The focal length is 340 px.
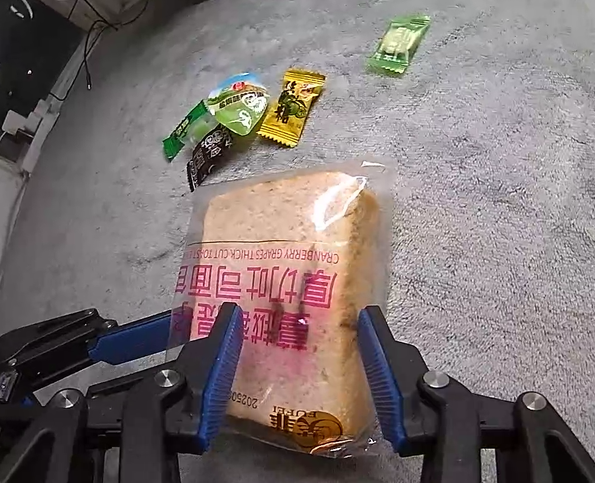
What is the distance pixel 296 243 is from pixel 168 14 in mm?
443

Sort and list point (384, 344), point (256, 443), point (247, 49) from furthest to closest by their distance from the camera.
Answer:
point (247, 49)
point (256, 443)
point (384, 344)

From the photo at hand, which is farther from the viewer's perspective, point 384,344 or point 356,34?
point 356,34

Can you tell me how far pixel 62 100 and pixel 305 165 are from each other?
68.3 cm

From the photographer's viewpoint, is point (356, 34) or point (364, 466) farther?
point (356, 34)

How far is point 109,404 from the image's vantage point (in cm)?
6.8

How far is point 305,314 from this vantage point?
116mm

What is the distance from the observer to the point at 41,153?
1.704ft

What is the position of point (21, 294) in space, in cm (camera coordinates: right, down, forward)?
(-41.0, 8.4, 38.3)

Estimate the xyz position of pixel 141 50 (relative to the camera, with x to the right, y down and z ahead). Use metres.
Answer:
(-0.214, -0.260, 0.380)

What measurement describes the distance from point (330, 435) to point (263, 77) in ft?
0.718

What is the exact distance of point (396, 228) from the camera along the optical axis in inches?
5.70

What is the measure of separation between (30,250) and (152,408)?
1.628 ft

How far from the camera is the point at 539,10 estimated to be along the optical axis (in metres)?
0.126

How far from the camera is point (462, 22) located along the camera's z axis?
0.497 ft

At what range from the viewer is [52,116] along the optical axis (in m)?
0.521

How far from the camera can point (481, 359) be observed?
0.112 meters

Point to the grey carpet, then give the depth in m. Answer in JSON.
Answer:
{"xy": [517, 209], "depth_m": 0.119}
